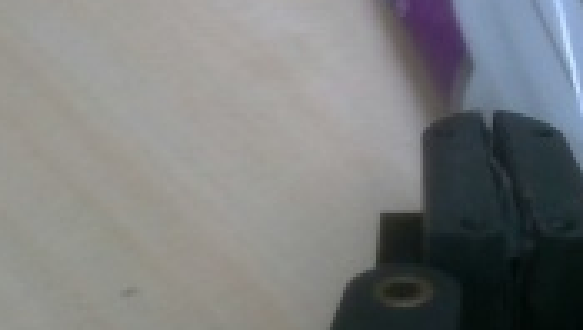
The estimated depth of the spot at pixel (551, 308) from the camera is 7.3 centimetres.
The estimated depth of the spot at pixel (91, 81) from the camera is 15.1 centimetres.
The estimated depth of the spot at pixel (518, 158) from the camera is 8.5 centimetres.
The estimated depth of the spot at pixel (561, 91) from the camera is 10.1 centimetres.
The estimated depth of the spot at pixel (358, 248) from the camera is 13.2 centimetres.
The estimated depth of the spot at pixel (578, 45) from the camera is 10.3 centimetres.
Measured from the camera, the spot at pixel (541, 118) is 10.0 centimetres away.
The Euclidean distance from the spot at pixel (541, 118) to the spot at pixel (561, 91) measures 0.5 centimetres.
